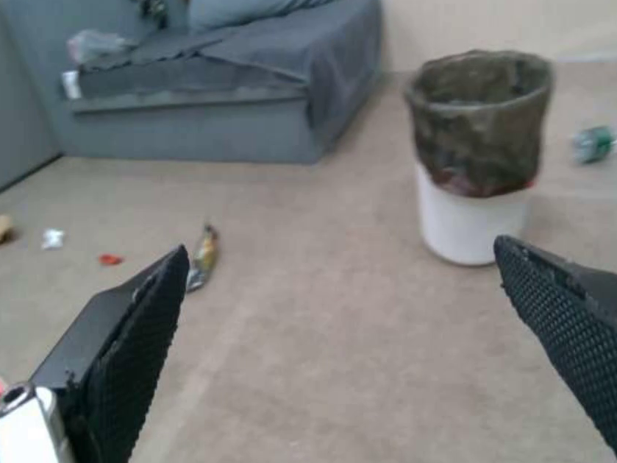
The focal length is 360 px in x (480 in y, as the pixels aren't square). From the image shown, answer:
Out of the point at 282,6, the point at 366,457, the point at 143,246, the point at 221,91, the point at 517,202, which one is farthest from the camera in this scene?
the point at 282,6

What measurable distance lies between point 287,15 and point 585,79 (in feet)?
3.614

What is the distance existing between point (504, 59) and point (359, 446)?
0.608 metres

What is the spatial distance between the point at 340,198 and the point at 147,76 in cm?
78.4

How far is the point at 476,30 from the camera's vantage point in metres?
1.496

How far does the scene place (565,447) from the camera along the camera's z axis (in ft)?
1.434

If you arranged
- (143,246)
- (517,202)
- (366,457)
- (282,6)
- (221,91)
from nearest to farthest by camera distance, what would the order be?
(366,457), (517,202), (143,246), (221,91), (282,6)

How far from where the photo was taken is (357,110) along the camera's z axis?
1449 millimetres

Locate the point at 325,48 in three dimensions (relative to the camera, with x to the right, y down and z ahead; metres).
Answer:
(0.047, -0.389, 1.031)

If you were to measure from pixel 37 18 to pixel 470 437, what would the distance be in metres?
1.863

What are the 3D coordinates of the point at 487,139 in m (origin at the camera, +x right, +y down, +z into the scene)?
(0.283, -0.109, 0.571)

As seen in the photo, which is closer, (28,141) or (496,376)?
(496,376)

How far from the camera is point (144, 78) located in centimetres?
126.8

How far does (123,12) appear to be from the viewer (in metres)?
1.750

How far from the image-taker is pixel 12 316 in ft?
2.716

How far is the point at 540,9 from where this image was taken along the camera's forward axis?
1.380 metres

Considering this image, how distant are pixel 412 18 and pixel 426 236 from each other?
1098mm

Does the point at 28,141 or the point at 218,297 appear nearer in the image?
the point at 218,297

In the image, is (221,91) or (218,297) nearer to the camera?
(218,297)

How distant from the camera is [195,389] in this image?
587 mm

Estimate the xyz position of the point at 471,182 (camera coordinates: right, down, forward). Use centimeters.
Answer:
(27.3, -6.0, 60.2)

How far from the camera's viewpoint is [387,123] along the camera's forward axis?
1.295 m

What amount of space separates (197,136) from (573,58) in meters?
1.468
